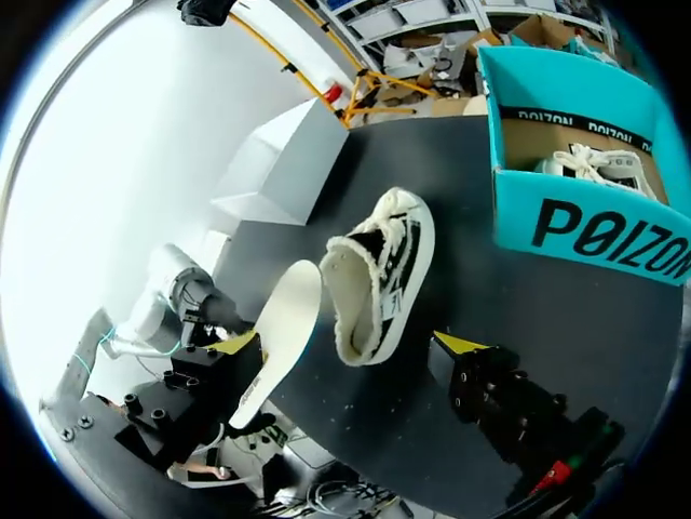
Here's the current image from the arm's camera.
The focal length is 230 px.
Prompt: Determine whether the shoe @ (385, 276) is narrower than 0.062 meters.
Response: no

Prompt: Report the depth value at the shoe @ (385, 276). (in meters) Roughly is fine.
Response: 0.25 meters

